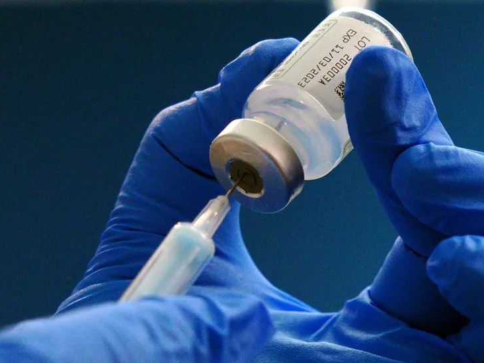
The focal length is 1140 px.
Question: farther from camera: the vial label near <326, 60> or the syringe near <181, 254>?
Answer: the vial label

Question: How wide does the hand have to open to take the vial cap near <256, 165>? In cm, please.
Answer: 2.0 cm

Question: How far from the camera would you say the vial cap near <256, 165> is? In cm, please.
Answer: 22.7 cm

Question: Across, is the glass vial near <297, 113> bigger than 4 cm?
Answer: no

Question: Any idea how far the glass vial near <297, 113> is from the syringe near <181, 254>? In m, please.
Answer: 0.047 m

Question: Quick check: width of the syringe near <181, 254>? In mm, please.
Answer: 9 mm

